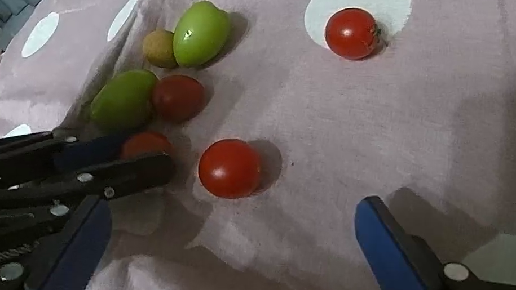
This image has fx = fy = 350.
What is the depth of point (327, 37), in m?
0.177
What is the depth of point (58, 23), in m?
0.380
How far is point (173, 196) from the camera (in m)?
0.184
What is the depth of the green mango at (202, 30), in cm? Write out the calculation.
True span ≈ 4.4 cm
Edges: (181, 65), (217, 8)
Apparent span = √((217 − 181)² + (65 − 8)²) = 67 px
Depth = focal length × true span / apparent span = 350 × 4.4 / 67 = 23.0 cm
